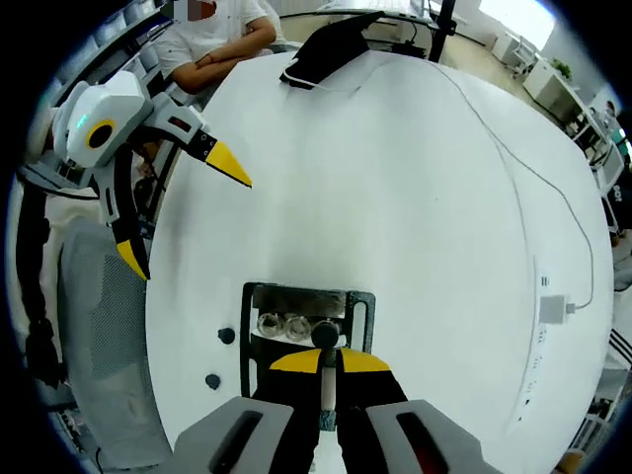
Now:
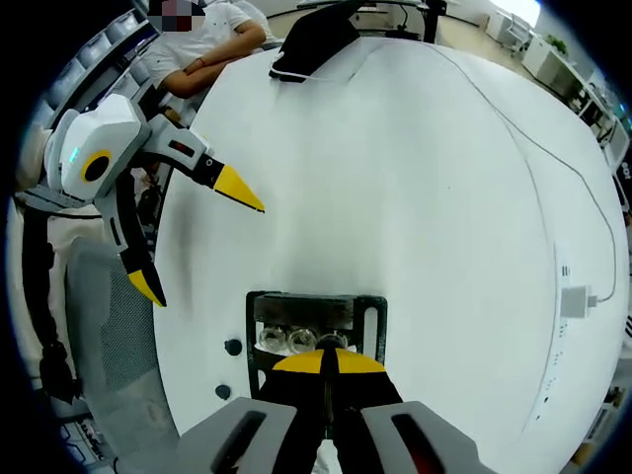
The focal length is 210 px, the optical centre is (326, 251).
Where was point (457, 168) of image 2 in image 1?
[447, 181]
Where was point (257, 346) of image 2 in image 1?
[253, 331]
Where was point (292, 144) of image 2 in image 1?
[296, 147]
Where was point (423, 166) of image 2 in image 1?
[415, 177]
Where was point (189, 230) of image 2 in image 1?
[189, 220]
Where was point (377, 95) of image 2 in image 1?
[378, 108]
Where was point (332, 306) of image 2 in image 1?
[326, 296]
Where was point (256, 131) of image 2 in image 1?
[262, 131]
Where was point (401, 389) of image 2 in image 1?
hidden
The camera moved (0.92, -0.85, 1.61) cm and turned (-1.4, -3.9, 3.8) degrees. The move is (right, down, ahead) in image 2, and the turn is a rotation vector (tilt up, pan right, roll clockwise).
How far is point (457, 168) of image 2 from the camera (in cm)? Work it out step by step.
Same point in image 1: (447, 181)
Lens distortion: too large to triangulate
Depth by eye: about 19.0 cm
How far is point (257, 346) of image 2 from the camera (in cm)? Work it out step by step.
Same point in image 1: (253, 331)
Lens distortion: too large to triangulate
Depth by eye: about 14.7 cm
